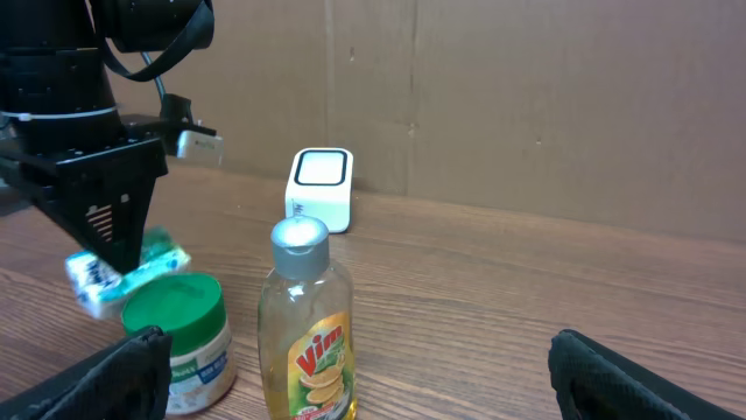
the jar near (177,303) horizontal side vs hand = Left.
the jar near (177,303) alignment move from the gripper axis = Left: 13.7 cm and down: 10.1 cm.
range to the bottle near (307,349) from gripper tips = 13.8 cm.
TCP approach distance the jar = 14.2 cm.
